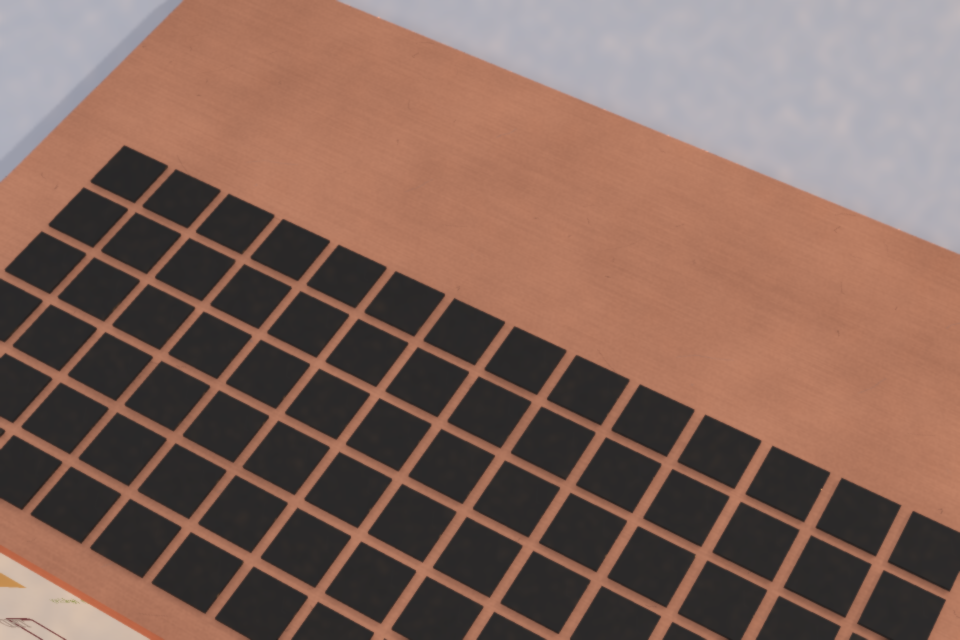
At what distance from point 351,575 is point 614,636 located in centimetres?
6.5

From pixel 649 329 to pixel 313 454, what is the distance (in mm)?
97

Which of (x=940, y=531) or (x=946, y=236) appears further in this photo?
(x=946, y=236)

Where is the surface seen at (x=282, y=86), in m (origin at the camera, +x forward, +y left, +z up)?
(0.497, 0.060, 0.071)

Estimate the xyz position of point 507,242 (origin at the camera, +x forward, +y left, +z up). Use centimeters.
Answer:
(45.9, -0.8, 2.2)

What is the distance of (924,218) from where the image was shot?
0.478 m

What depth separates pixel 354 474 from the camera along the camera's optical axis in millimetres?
414

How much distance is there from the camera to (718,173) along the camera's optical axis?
0.474m

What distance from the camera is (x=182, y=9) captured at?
0.518m

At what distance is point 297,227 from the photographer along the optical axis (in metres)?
0.463

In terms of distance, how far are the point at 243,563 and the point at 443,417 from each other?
6.4 cm

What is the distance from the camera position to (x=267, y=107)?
0.492 m

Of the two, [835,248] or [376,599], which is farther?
[835,248]

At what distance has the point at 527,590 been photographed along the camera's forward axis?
0.394 meters

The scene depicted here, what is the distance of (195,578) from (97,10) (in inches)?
8.77

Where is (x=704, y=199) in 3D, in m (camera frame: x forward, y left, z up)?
(0.468, -0.064, 0.035)

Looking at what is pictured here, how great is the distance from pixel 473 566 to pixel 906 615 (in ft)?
0.341

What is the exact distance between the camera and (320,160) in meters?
0.479

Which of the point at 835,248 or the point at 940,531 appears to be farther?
the point at 835,248

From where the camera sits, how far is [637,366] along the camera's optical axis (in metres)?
0.433

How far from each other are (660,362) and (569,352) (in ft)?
0.080
